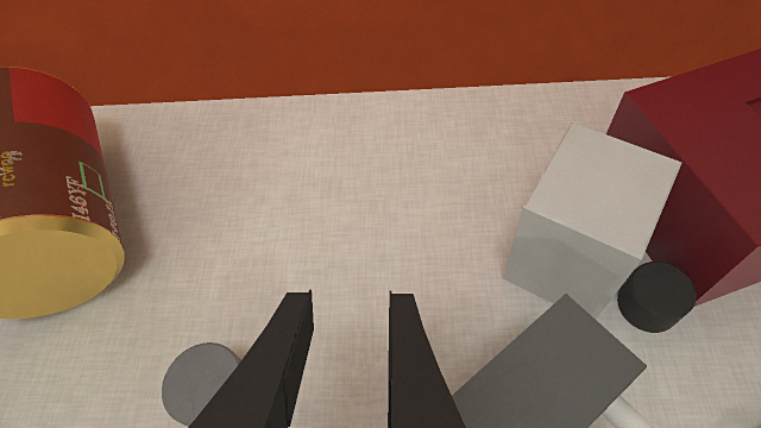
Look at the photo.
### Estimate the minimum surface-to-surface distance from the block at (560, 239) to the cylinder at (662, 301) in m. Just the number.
0.005

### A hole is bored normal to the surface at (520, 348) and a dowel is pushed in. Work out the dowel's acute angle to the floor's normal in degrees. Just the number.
0

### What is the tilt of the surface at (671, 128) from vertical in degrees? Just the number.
90

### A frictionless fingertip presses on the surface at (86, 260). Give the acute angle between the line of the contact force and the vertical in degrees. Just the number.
90

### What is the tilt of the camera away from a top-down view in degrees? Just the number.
32

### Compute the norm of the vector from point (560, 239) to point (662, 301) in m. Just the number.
0.061

